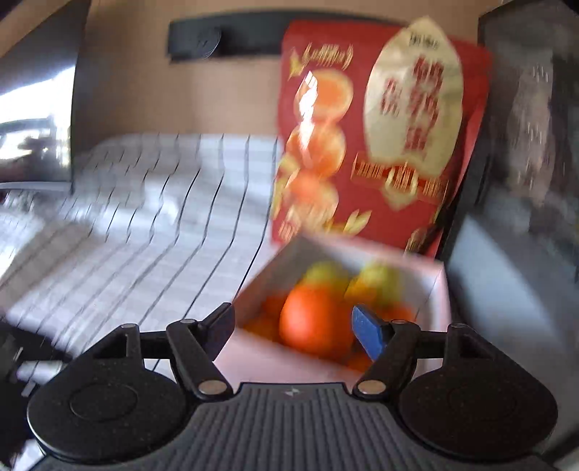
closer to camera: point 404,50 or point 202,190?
point 404,50
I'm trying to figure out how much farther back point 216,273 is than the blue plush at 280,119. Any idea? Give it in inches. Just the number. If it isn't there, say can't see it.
can't see it
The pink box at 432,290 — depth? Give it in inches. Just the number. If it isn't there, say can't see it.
11.9
